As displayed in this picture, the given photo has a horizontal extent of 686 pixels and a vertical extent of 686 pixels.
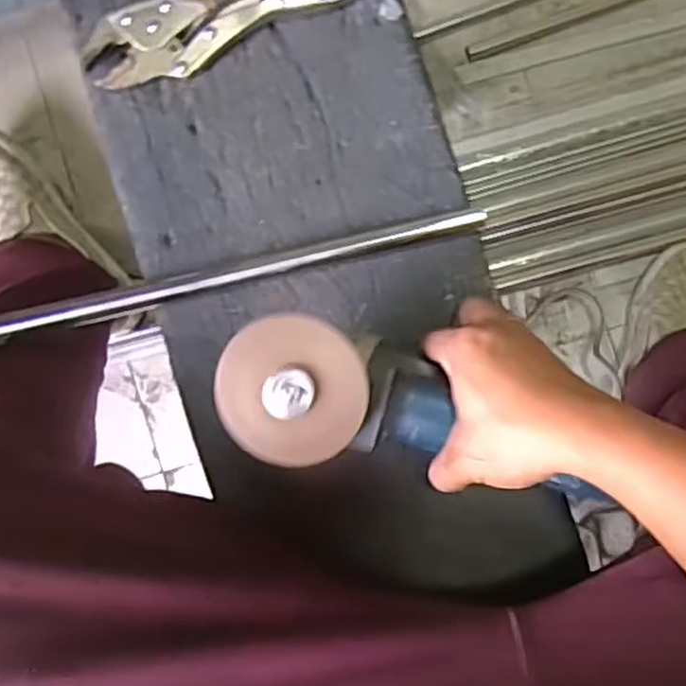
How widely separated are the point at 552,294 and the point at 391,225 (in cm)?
43.6

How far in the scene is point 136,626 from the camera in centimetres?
39.7

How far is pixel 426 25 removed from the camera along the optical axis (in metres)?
0.95

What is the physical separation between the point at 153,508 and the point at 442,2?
735mm

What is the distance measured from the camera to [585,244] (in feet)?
3.02

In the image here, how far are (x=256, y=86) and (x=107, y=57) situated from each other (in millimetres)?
106

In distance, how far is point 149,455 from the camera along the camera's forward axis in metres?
0.96

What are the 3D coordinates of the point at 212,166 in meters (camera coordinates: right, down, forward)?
(-0.095, -0.131, 0.567)

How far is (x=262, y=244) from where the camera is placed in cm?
56.5

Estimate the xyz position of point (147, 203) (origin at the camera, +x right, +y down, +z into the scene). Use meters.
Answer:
(-0.142, -0.102, 0.570)

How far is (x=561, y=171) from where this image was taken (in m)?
0.91

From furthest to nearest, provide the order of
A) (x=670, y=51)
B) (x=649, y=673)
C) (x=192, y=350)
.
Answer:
1. (x=670, y=51)
2. (x=192, y=350)
3. (x=649, y=673)

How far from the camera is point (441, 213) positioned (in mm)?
550

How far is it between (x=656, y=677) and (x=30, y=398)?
1.623ft

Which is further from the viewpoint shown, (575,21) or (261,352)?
(575,21)

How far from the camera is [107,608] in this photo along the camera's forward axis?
15.79 inches

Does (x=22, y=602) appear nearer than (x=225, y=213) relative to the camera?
Yes

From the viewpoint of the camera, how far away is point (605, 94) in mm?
927

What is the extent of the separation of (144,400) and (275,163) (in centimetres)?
50.5

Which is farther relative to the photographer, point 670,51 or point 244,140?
point 670,51

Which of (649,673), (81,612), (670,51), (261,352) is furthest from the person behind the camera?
(670,51)

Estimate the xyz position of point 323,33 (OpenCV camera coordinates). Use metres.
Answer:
(-0.013, -0.230, 0.565)

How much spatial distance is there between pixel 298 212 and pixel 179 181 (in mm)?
90
